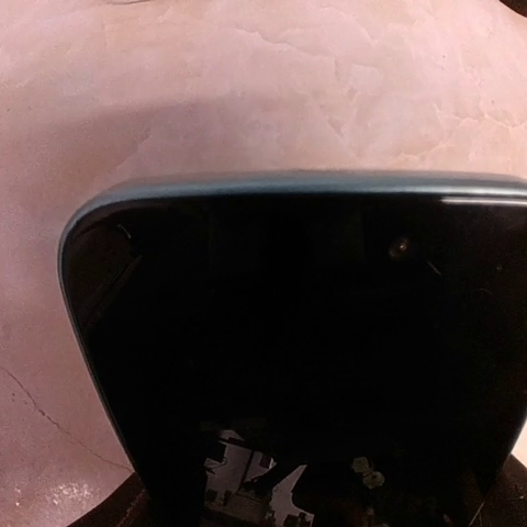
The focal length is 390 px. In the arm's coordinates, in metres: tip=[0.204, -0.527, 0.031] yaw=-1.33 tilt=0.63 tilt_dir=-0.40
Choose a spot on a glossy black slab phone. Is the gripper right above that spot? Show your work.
Glossy black slab phone: at (317, 348)
Going straight down, the gripper lands at: (325, 456)
Gap right in the image: about -0.018 m
Gap up in the image: about 0.038 m
Image right, in the arm's axes = (cos(yaw), sin(yaw)) = (cos(-1.33), sin(-1.33)) = (0.238, -0.971)
Image up, in the arm's axes = (-sin(yaw), cos(yaw)) = (0.971, 0.238)
Move = gap right * image right + gap up * image up = -0.018 * (0.238, -0.971) + 0.038 * (0.971, 0.238) = (0.033, 0.027) m
Target = tip + move = (0.204, -0.527) + (0.033, 0.027) = (0.237, -0.500) m
Distance to move = sqrt(0.033^2 + 0.027^2) = 0.043 m
Lined up (within 0.02 m)? 0.043 >= 0.02, so no
